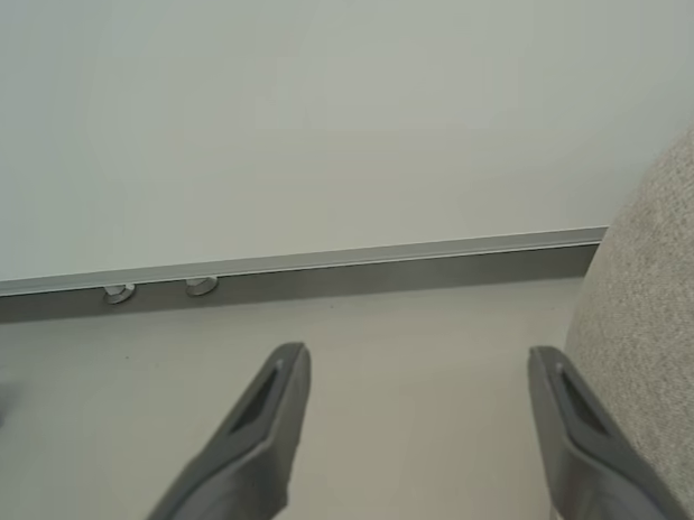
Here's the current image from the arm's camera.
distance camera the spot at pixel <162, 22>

around 44.3 cm

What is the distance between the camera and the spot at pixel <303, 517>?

around 43.0 cm

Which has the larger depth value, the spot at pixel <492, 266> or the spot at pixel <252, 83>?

the spot at pixel <492, 266>

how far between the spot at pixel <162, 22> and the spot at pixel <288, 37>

around 9.5 cm

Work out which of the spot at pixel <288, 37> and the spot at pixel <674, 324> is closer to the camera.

the spot at pixel <674, 324>

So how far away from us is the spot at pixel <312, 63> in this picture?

around 45.2 cm

